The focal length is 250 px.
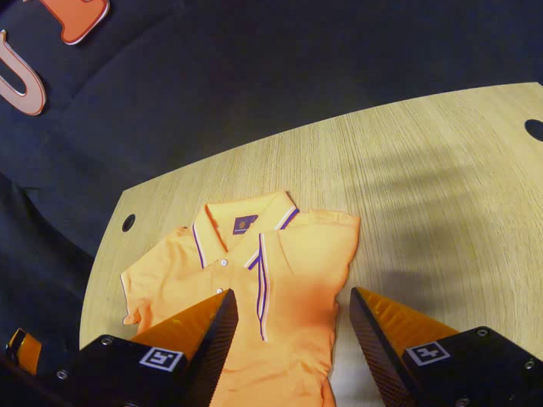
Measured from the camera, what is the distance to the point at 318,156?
36.7 cm

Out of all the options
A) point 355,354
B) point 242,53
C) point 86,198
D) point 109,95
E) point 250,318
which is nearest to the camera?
point 355,354

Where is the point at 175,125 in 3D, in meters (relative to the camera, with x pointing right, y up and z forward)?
(-0.181, 0.162, 0.414)

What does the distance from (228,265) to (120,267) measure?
0.30m

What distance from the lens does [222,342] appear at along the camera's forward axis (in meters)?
0.10

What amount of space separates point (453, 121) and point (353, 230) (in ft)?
0.83

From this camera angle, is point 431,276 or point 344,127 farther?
point 344,127

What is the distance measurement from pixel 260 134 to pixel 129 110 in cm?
25.8

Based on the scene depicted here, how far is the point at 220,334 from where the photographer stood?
0.10 m

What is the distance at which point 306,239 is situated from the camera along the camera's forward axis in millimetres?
271

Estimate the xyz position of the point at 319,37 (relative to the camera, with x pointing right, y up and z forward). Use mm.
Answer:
(59, 243, 246)

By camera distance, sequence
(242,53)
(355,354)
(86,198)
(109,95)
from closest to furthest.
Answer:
(355,354) < (242,53) < (109,95) < (86,198)

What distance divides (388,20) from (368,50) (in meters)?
0.06

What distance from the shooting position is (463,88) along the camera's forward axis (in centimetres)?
29.2

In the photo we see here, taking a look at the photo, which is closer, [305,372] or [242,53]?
[305,372]

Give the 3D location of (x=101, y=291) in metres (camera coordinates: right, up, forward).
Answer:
(-0.379, -0.224, 0.416)

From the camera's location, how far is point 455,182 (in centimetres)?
23.2

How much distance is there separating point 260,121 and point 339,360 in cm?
41.6

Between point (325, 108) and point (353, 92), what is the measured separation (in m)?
0.06

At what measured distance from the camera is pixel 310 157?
0.37 metres

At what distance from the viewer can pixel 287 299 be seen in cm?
23.9

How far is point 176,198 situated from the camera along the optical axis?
477 millimetres

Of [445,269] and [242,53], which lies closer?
[445,269]
